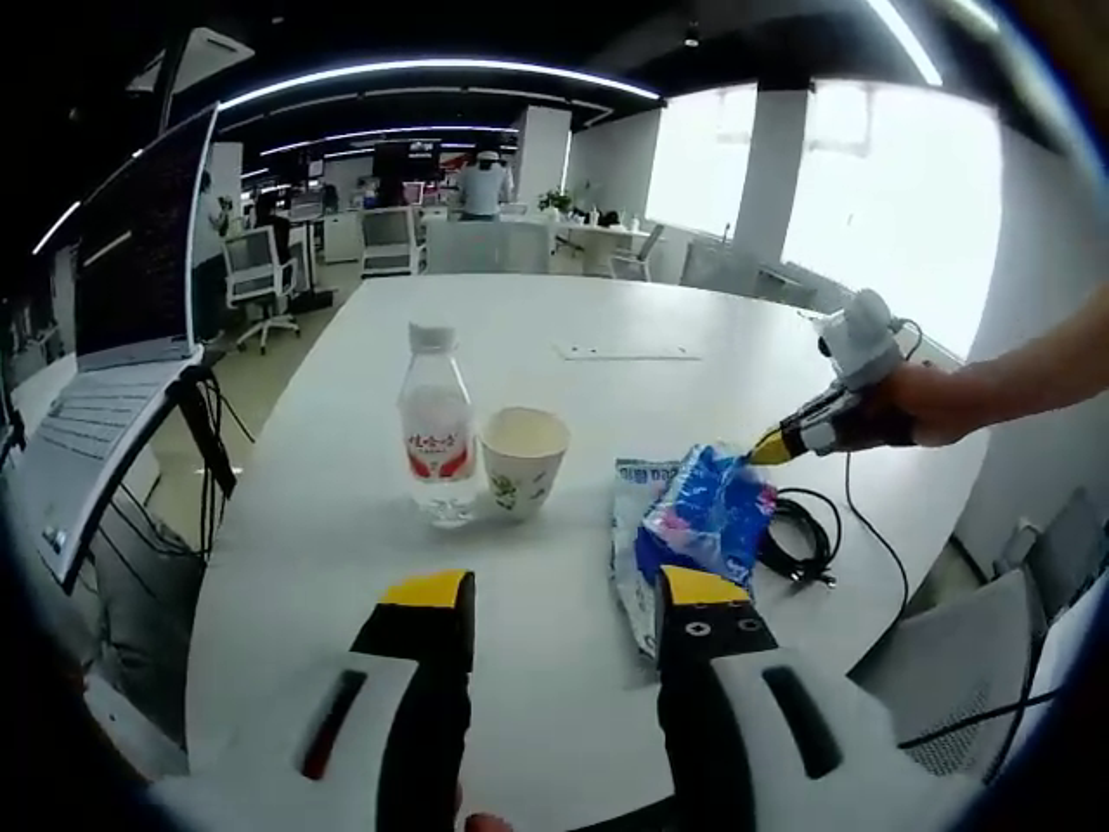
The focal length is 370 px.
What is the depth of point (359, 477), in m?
0.322
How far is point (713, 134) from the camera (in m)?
2.819
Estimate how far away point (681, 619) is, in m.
0.079
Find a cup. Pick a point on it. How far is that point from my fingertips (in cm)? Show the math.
Where the fingertips would meet: at (558, 553), depth ≈ 12.4 cm
Cup: at (525, 441), depth ≈ 31.5 cm
Forward = object depth - fingertip depth = 31.5 - 12.4 = 19.1 cm
Right of the fingertips ≈ -3.2 cm
Down from the fingertips ≈ -2.6 cm
Straight-line distance = √(forward² + right² + down²) = √(19.1² + (-3.2)² + (-2.6)²) = 19.5 cm
